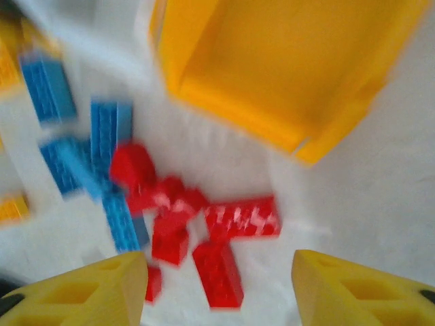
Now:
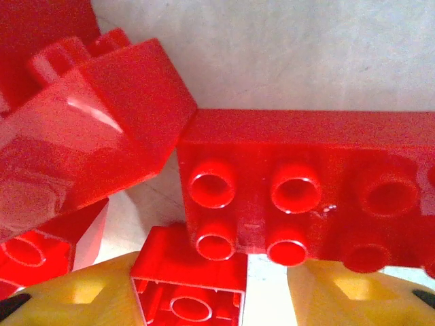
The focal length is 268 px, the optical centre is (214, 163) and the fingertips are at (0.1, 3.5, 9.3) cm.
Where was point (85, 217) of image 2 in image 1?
[182, 236]
